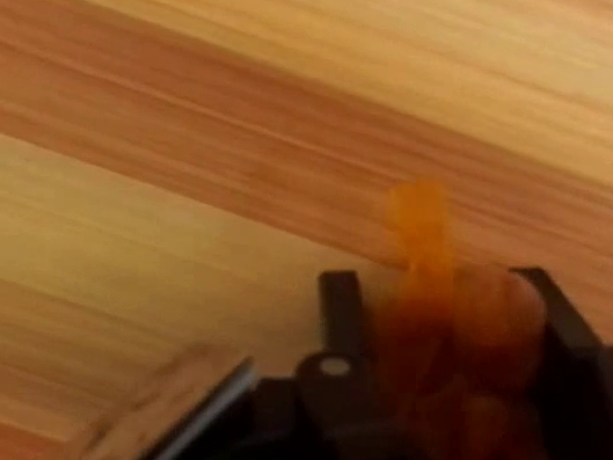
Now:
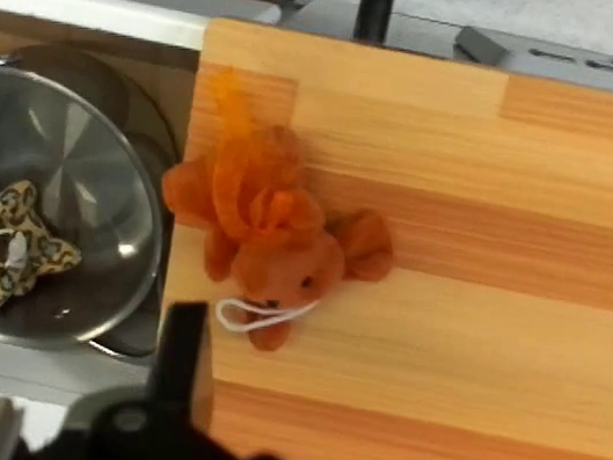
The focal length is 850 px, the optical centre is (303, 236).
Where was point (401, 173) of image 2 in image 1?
[154, 1]
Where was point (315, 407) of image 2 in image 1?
out of view
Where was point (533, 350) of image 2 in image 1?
hidden
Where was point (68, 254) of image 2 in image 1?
out of view
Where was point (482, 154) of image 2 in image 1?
out of view
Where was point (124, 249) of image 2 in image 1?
out of view
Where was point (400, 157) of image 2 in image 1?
out of view
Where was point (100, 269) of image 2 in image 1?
out of view
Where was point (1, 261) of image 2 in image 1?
out of view
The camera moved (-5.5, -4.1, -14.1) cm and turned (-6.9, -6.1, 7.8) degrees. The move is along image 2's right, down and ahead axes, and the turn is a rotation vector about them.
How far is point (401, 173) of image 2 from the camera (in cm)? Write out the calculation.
In image 1: (154, 1)
Lens distortion: small
With the camera's turn undone = (154, 1) rotated by (6.9, 6.1, -7.8) degrees = (203, -92)
Disparity in y = -92 - 173 = -265 px
Pixels from centre = -92 - 236 = -328 px
Depth = (focal length * move down - pixels from centre * move ahead) / disparity = (850 * (-4.1) - (-328) * (-14.1)) / (-265) = (-3485 - 4624.8) / (-265) = -8109.8 / (-265) = 30.6 cm
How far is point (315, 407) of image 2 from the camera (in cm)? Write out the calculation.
In image 1: out of view, so can't triangulate
Estimated depth: about 33.7 cm
